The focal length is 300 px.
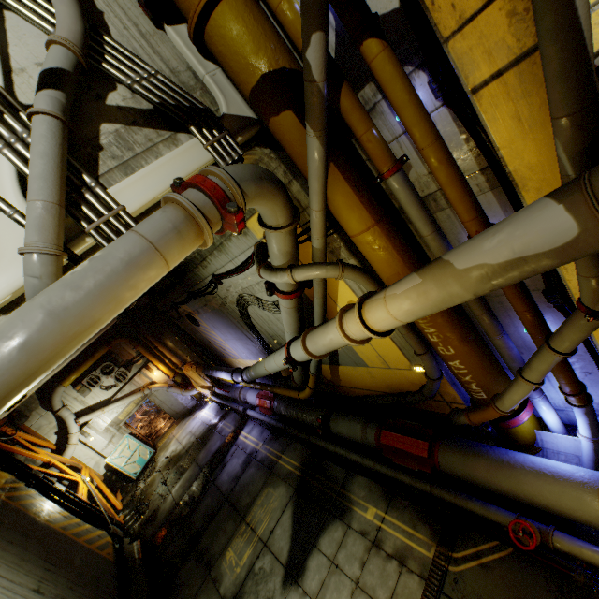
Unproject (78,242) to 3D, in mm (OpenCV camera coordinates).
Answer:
(-2054, -525, 2779)

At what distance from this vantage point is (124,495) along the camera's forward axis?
16.3 m

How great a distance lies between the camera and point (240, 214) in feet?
10.1

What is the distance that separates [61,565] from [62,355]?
10.6 m

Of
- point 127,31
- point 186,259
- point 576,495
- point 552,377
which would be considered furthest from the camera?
point 186,259

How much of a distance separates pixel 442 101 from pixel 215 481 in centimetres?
1339

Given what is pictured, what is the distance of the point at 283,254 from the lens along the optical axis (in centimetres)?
480

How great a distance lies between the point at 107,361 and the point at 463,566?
1916 centimetres

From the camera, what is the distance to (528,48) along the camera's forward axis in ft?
7.45

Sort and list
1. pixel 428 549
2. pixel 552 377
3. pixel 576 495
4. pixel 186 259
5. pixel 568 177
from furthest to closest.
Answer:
1. pixel 186 259
2. pixel 428 549
3. pixel 552 377
4. pixel 576 495
5. pixel 568 177

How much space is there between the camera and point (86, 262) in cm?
248

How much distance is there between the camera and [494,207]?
3.62 metres

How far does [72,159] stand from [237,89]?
229cm

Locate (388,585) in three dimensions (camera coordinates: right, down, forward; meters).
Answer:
(1.65, 5.27, 5.52)

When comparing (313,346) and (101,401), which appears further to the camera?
(101,401)

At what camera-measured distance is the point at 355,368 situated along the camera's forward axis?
25.9ft

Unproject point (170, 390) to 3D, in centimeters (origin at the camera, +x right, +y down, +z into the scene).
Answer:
(-806, 572, 1877)

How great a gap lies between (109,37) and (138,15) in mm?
685

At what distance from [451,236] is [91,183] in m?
4.35

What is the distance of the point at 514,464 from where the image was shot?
4941mm

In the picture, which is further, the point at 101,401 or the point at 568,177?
the point at 101,401

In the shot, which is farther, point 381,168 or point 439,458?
point 439,458

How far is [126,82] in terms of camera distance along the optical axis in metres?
3.19
